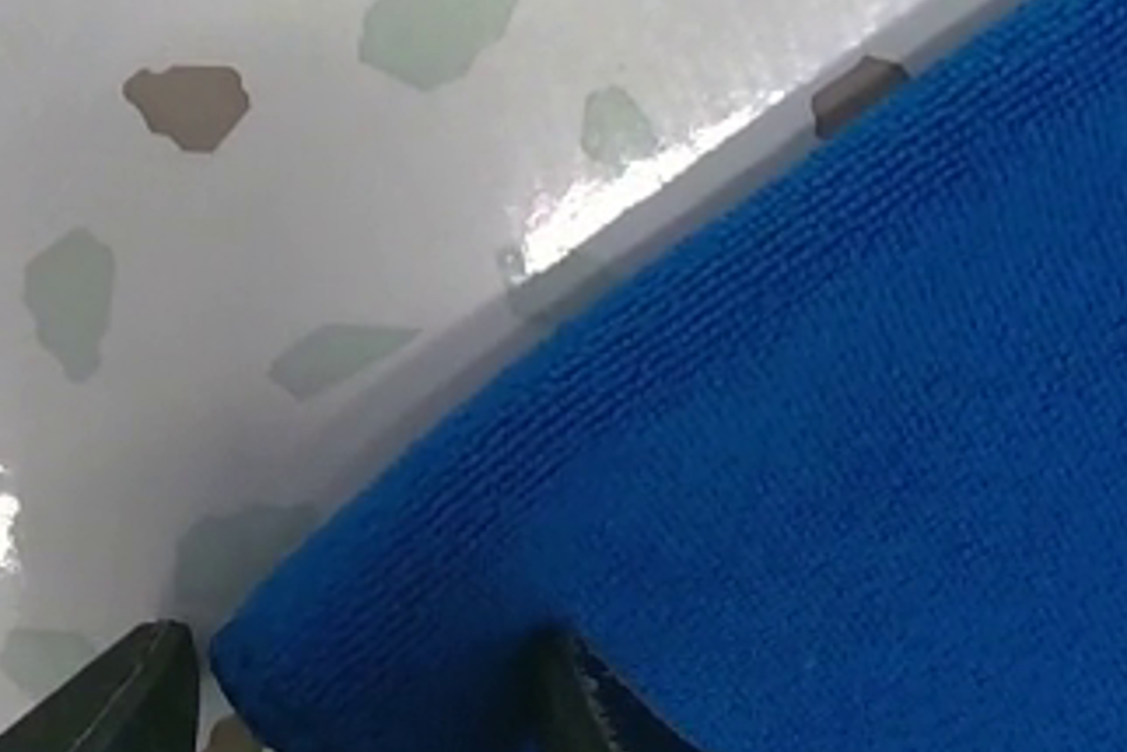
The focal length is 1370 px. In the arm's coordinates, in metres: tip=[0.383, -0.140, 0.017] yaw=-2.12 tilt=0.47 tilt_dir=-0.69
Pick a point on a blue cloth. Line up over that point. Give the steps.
Blue cloth: at (1037, 491)
Spot straight below the gripper: (360, 649)
Error right in the image ≈ 0.074 m
Error up in the image ≈ 0.016 m
Image right, in the arm's axes = (cos(yaw), sin(yaw)) = (cos(-2.12), sin(-2.12)) = (-0.522, -0.853)
Image up, in the arm's axes = (-sin(yaw), cos(yaw)) = (0.853, -0.522)
Move = error right × image right + error up × image up = 0.074 × (-0.522, -0.853) + 0.016 × (0.853, -0.522) = (-0.025, -0.071) m
Goal = tip + move = (0.383, -0.140) + (-0.025, -0.071) = (0.358, -0.211) m
Distance to move = √((-0.025)² + (-0.071)²) = 0.075 m
Already lined up (within 0.02 m)? 0.075 ≥ 0.02, so no
